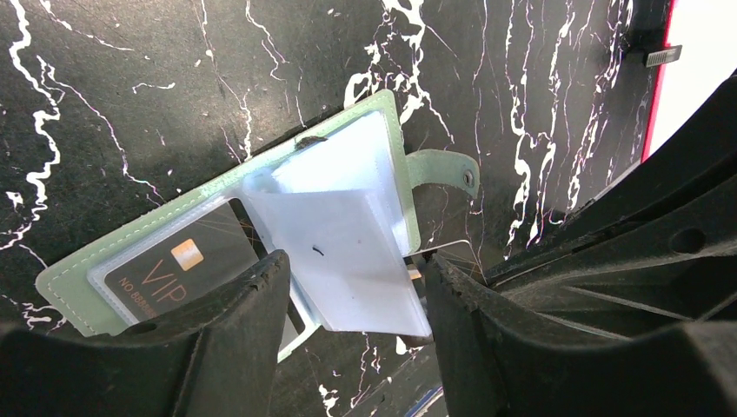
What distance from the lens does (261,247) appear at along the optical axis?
0.160 meters

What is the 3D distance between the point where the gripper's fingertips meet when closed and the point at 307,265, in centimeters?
2.4

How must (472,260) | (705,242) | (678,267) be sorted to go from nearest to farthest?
1. (705,242)
2. (678,267)
3. (472,260)

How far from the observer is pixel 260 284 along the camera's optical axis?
106mm

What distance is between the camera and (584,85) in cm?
32.5

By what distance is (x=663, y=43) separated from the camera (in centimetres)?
34.3

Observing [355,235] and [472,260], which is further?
[472,260]

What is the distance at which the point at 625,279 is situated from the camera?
0.486 feet

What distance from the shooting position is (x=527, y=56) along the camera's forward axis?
25.5 cm

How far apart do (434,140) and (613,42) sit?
0.787ft

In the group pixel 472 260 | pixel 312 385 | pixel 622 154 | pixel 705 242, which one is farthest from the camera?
pixel 622 154

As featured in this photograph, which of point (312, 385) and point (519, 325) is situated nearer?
point (519, 325)

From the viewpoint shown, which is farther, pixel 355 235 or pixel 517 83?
pixel 517 83

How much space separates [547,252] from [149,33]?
0.164 meters

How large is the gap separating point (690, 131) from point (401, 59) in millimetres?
121

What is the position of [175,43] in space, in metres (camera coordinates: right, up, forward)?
(-0.062, 0.056, 0.124)

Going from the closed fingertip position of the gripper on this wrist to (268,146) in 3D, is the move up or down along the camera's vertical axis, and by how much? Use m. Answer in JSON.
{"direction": "up", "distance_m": 0.045}

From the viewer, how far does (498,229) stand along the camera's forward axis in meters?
0.311

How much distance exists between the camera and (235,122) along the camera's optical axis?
14.5 centimetres

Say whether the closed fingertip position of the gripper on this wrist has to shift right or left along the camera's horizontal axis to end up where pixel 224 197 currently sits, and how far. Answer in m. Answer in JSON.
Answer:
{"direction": "left", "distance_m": 0.050}

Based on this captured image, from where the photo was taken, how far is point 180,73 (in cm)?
12.7

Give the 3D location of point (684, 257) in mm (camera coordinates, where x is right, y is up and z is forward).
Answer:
(105, -15, 120)

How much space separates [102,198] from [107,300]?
1.38 inches

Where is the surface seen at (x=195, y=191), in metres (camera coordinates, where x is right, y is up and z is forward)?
(-0.062, 0.008, 0.140)

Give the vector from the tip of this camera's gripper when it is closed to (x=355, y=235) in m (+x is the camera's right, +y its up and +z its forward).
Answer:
(0.000, 0.009, -0.013)

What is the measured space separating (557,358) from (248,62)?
0.137 m

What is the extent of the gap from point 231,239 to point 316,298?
0.050 metres
